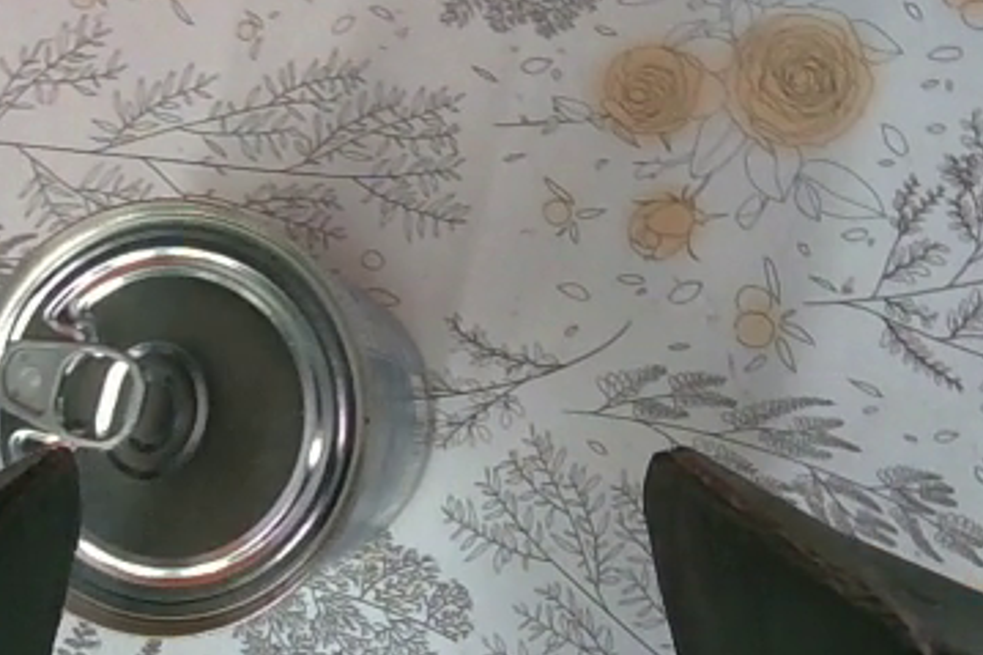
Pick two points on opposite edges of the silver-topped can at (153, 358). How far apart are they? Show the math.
True span ≈ 8.4 cm
Opposite edges: (60, 233), (312, 569)
Apparent span = √((312 - 60)² + (569 - 233)²) = 420 px
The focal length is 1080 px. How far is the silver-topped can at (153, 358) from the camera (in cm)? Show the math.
Distance = focal length × true span / apparent span = 1080 × 8.4 / 420 = 21.6 cm
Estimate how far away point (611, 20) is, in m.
0.31
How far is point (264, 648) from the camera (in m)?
0.31
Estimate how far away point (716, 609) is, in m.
0.12
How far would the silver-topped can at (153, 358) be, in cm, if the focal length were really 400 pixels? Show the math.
Distance = focal length × true span / apparent span = 400 × 8.4 / 420 = 8.0 cm
